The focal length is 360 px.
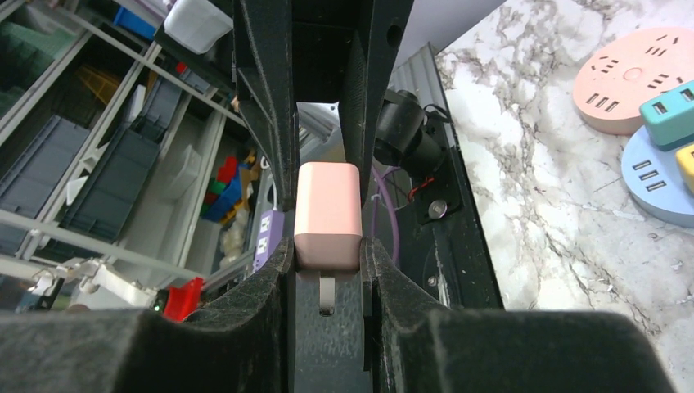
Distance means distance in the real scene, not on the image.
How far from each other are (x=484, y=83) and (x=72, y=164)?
6.589 ft

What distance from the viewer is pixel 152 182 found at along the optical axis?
7.012ft

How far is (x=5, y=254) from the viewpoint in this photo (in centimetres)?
170.6

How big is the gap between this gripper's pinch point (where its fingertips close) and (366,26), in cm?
9.7

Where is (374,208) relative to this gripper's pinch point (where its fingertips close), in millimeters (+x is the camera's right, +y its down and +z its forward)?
(48, -3, 446)

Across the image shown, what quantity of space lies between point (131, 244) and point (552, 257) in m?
2.114

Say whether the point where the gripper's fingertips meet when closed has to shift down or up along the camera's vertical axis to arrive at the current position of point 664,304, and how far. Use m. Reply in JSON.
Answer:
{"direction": "down", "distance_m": 0.068}

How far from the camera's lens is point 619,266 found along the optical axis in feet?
1.042

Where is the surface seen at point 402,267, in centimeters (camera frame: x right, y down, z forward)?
(7.4, 9.7, 50.2)

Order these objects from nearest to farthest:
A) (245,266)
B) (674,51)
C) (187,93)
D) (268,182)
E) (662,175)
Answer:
(662,175) < (674,51) < (245,266) < (268,182) < (187,93)

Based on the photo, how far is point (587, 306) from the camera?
12.70 inches

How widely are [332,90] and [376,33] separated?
6.0 cm

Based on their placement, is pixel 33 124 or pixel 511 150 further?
pixel 33 124

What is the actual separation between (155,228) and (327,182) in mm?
2307

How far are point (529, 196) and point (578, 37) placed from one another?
0.745ft

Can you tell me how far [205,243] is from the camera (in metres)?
2.444

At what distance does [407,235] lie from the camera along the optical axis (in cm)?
52.1

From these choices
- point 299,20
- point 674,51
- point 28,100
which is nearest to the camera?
point 299,20

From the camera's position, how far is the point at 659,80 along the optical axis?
33.2cm

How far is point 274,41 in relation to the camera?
14.5 cm

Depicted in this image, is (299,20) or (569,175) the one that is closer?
(299,20)

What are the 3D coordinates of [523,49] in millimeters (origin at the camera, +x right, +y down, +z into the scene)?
(253, -218, 513)

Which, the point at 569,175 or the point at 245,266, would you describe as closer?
the point at 569,175

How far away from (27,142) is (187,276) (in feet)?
3.351

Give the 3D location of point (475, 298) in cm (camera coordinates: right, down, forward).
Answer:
(14.4, 11.4, 40.7)

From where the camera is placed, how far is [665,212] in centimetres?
28.9

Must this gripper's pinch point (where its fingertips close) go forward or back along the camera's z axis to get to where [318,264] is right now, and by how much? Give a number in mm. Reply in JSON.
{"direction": "back", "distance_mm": 43}
